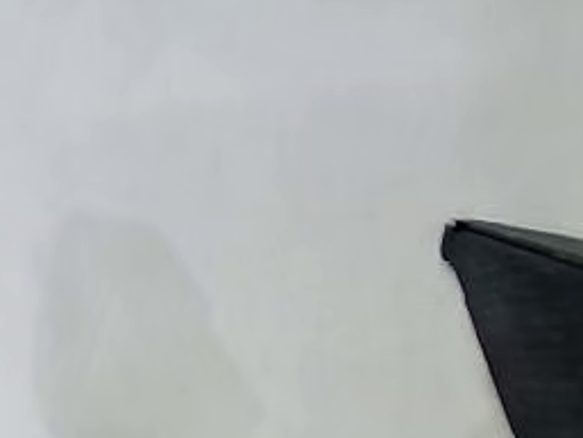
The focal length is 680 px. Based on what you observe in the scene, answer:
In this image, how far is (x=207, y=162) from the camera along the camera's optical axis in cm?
14.4

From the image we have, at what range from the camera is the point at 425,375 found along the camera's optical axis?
11.3 cm

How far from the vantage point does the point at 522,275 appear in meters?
0.09

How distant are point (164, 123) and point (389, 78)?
0.162 ft

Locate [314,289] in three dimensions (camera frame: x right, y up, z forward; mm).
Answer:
(4, -12, 124)

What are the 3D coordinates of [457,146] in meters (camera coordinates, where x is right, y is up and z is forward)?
(0.029, 0.013, 0.129)

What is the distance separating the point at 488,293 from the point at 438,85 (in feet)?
0.17

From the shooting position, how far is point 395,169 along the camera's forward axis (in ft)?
0.43

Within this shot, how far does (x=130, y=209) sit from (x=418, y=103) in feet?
0.20

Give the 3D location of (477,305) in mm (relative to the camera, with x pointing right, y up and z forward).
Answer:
(24, -11, 95)

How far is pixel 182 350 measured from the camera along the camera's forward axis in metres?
0.12

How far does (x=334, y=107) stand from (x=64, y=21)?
83mm

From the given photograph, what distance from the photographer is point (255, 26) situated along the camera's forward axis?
0.504 feet

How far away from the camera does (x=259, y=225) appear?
0.14 metres

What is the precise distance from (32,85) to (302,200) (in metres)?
0.09

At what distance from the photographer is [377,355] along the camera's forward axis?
117mm

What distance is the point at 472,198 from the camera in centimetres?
12.5

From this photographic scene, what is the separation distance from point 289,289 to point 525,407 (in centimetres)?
5.0
